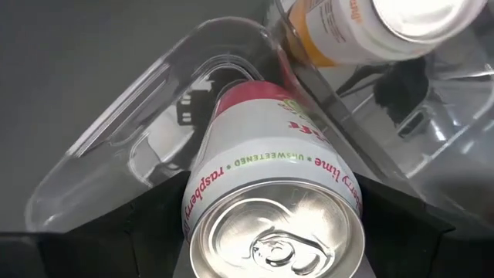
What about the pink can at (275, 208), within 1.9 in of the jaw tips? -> Yes.
